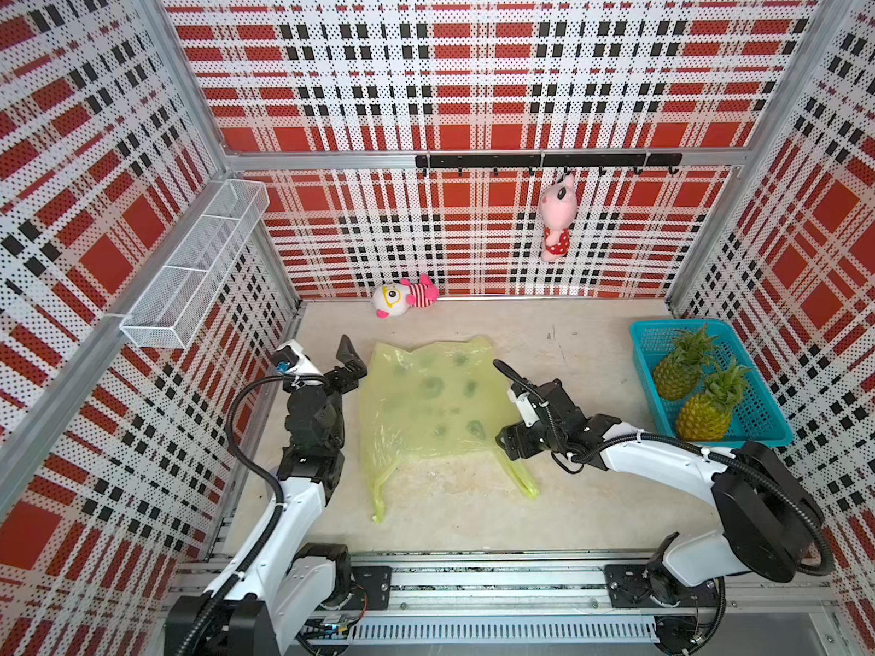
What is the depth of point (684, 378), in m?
0.927
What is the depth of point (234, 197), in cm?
92.2
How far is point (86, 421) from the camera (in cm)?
59.6
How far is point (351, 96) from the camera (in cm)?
82.5
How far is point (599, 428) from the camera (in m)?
0.639
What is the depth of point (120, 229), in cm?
65.9
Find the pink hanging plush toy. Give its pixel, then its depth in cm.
(556, 204), 92.3 cm
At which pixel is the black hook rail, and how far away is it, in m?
(494, 163), 0.899 m
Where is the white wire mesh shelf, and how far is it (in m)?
(168, 311), 0.702 m
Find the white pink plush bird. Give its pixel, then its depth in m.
(390, 300), 1.142 m
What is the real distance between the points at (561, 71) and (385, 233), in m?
0.573
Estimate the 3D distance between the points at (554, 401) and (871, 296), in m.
0.554
